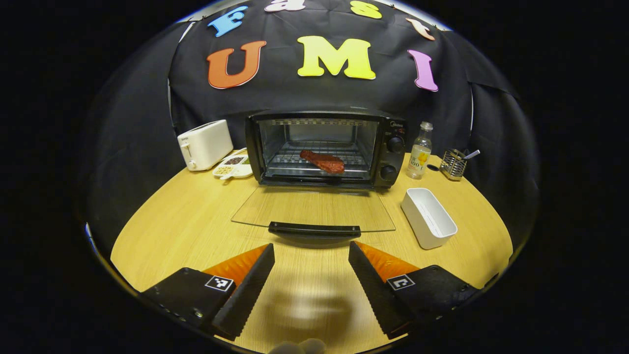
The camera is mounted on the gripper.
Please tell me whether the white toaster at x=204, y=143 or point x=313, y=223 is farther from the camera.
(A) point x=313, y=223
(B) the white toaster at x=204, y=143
(B)
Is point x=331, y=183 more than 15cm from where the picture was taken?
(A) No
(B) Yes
(B)
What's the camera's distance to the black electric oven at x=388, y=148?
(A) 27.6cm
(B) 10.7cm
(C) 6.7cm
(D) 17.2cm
(A)
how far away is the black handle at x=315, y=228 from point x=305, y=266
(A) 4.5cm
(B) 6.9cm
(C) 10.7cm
(B)
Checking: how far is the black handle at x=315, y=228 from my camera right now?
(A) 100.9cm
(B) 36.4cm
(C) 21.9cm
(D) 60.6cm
(C)
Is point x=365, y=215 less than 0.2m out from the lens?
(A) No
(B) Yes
(A)
